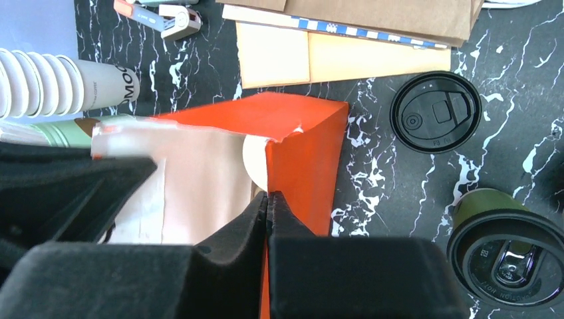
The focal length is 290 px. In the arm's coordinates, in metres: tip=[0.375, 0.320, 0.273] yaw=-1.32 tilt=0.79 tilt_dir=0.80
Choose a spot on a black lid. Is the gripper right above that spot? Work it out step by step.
Black lid: pixel (435, 114)
Going straight down, the gripper lands at: (297, 178)
Gap right in the image ≈ 0.078 m
Gap up in the image ≈ 0.033 m
Image right, in the arm's axes = (cos(yaw), sin(yaw)) = (cos(-1.32), sin(-1.32)) = (0.248, -0.969)
Image up, in the arm's axes = (-sin(yaw), cos(yaw)) = (0.969, 0.248)
Move = gap right × image right + gap up × image up = 0.078 × (0.248, -0.969) + 0.033 × (0.969, 0.248) = (0.051, -0.067) m
Goal = tip + move = (0.375, 0.320) + (0.051, -0.067) = (0.426, 0.253) m
Distance to move = √(0.051² + (-0.067)²) = 0.084 m
Lined up (within 0.02 m)? 0.084 ≥ 0.02, so no
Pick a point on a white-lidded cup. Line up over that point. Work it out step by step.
White-lidded cup: pixel (28, 66)
Going straight down, the gripper lands at: (297, 178)
Gap right in the image ≈ -0.394 m
Gap up in the image ≈ 0.091 m
Image right, in the arm's axes = (cos(yaw), sin(yaw)) = (cos(-1.32), sin(-1.32)) = (0.248, -0.969)
Image up, in the arm's axes = (-sin(yaw), cos(yaw)) = (0.969, 0.248)
Move = gap right × image right + gap up × image up = -0.394 × (0.248, -0.969) + 0.091 × (0.969, 0.248) = (-0.010, 0.404) m
Goal = tip + move = (0.375, 0.320) + (-0.010, 0.404) = (0.365, 0.724) m
Distance to move = √((-0.010)² + 0.404²) = 0.404 m
Lined up before moving (within 0.02 m)? 0.404 ≥ 0.02, so no
